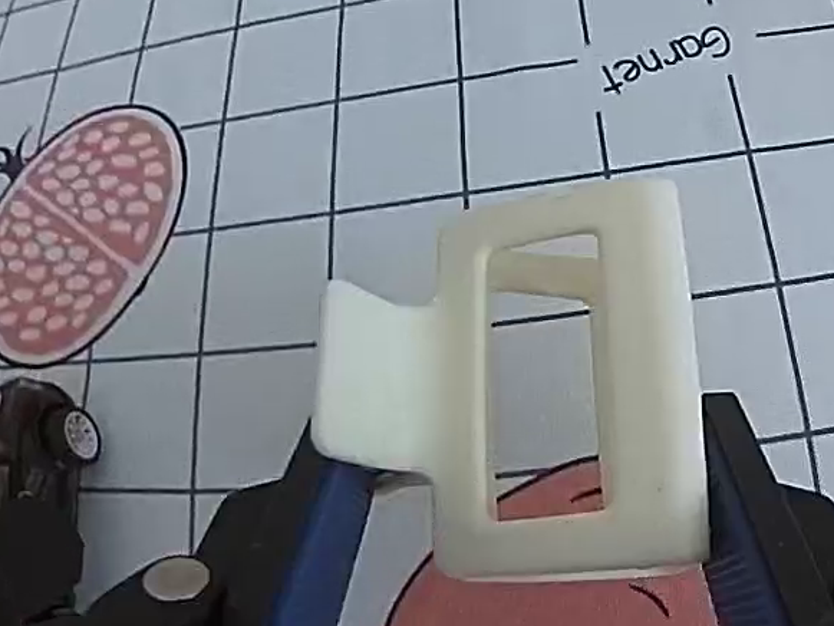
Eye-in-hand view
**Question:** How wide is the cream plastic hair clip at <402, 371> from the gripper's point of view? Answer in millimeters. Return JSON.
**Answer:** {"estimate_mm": 46}

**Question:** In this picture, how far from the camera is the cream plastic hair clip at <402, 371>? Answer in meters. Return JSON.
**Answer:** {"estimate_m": 0.110}

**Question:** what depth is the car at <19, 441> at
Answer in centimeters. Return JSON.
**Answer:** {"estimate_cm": 14.7}

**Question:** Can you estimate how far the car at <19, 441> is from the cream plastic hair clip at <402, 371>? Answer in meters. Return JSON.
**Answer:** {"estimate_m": 0.094}

